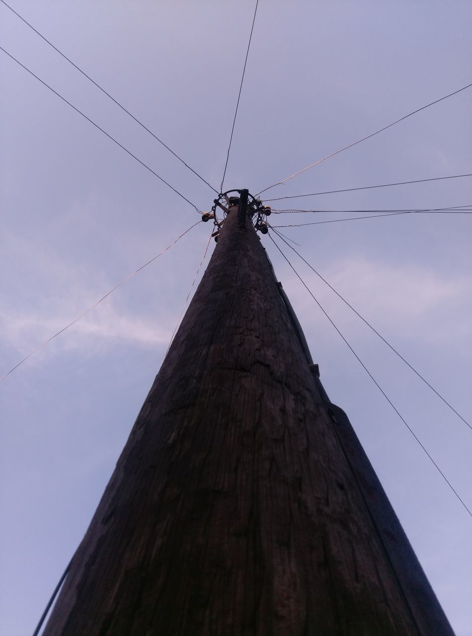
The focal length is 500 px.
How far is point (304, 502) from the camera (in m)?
1.366
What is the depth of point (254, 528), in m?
1.302
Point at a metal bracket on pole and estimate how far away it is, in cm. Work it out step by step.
Location: (242, 208)
Edges: (240, 227), (244, 190)
Apparent span = sqrt((244 - 240)^2 + (227 - 190)^2) = 37 px
Actual span: about 28.0 cm
Depth = focal length * actual span / apparent span = 500 * 28.0 / 37 = 378.4 cm
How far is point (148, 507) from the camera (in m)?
1.352
